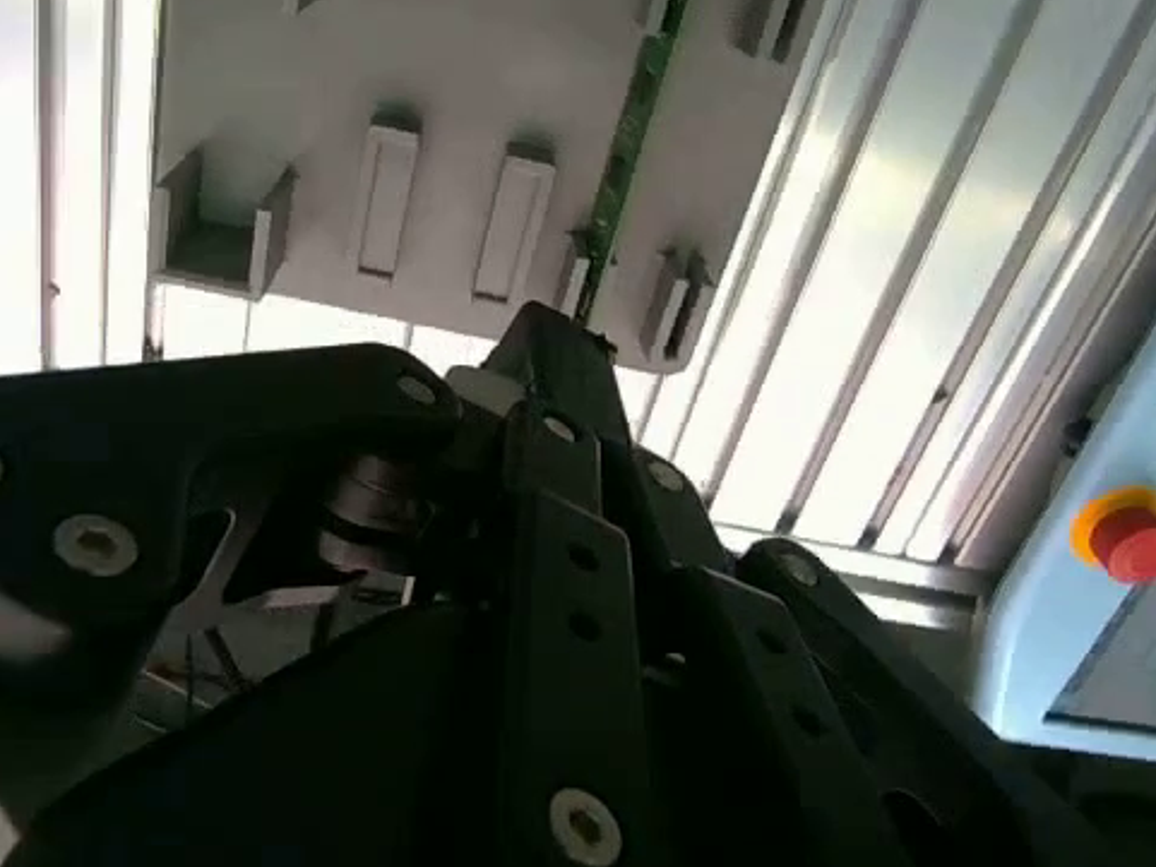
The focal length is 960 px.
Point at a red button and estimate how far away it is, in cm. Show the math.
Position in the image: (1135, 543)
Opposite edges: (1137, 507), (1137, 582)
Size in pixels = 582 - 507 = 75 px
Real size ~ 2.9 cm
Depth = focal length * real size / size in pixels = 960 * 2.9 / 75 = 37.1 cm
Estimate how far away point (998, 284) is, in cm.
36.5
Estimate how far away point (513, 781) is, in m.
0.065
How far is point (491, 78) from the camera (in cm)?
32.0
